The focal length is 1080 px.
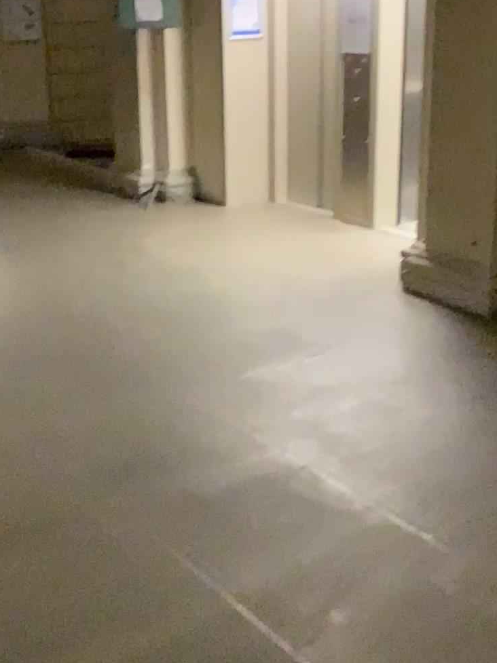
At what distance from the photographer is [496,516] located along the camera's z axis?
12.0 ft

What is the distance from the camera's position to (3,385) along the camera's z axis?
490 cm

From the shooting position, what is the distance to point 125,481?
396cm

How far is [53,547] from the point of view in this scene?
11.4 ft

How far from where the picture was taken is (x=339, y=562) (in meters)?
3.38

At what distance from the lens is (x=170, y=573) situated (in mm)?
3328

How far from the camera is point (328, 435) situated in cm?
433

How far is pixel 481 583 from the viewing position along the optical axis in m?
3.26

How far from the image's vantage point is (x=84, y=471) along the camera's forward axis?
4.04 m
